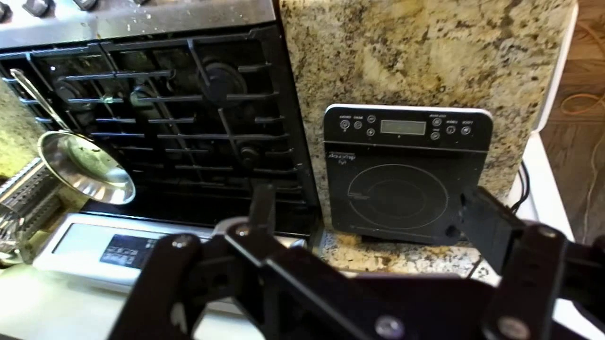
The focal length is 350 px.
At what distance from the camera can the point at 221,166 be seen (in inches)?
34.19

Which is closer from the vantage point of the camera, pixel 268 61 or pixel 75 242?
pixel 268 61

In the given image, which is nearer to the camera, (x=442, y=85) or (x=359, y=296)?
(x=359, y=296)

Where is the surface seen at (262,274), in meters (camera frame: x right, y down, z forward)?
(-0.012, 0.028, 0.095)

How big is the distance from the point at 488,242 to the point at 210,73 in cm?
63.5

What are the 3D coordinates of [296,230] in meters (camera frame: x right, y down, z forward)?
(-0.021, 0.149, 0.859)

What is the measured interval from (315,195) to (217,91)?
1.133 feet

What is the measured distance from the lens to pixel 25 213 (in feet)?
3.497

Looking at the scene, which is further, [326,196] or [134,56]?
[326,196]

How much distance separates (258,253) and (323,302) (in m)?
0.032

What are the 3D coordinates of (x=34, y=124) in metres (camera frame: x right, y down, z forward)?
(-0.745, -0.128, 0.956)

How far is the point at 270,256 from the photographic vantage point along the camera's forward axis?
0.097 metres

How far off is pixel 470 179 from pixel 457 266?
0.309m

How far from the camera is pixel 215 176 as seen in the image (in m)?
0.907

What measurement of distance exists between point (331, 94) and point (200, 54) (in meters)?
0.258

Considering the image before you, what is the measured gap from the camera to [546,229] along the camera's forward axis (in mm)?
118

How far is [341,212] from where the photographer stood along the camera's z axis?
0.810 m

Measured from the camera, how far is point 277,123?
0.720 m

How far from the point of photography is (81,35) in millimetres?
684

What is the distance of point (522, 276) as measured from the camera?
8.8 centimetres

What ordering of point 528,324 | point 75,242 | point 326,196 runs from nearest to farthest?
point 528,324 → point 326,196 → point 75,242

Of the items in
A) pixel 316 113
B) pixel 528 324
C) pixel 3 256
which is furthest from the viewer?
pixel 3 256

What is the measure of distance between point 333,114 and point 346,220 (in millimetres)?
299
